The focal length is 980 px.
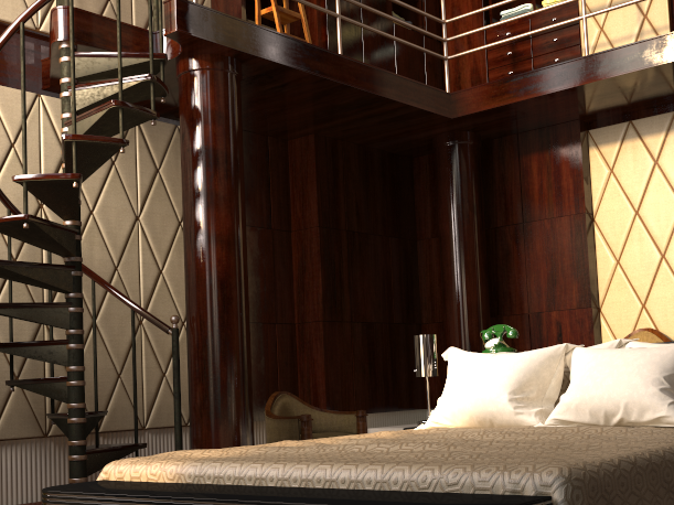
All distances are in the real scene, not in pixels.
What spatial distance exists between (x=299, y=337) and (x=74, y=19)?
255 centimetres

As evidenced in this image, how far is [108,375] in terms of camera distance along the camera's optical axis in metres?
5.25

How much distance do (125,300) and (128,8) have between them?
71.5 inches

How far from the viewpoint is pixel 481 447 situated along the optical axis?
2330 mm

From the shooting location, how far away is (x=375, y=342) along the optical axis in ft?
21.6

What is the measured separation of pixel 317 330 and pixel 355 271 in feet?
1.73

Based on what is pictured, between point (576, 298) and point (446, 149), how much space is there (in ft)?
4.28

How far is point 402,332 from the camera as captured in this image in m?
6.83

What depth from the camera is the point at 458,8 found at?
23.6 ft

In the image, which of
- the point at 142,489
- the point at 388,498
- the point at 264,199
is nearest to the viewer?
the point at 388,498

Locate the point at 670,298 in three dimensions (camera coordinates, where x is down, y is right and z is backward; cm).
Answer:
(28, 203, -589)

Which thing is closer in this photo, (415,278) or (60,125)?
(60,125)

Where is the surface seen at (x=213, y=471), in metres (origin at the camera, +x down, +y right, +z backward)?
(0.54, -0.31, -2.41)

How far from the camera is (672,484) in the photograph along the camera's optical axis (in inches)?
82.5

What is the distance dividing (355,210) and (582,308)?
163cm

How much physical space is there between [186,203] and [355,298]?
196cm

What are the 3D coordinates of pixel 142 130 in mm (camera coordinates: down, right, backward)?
(-690, -1102, -5662)

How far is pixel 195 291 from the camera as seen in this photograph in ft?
15.5

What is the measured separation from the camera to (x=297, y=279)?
639 centimetres

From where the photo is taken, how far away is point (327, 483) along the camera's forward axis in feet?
7.06

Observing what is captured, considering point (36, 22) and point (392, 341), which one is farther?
point (392, 341)

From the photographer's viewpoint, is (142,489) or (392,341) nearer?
(142,489)

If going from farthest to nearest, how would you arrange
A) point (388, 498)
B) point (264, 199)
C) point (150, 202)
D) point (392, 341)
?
point (392, 341), point (264, 199), point (150, 202), point (388, 498)
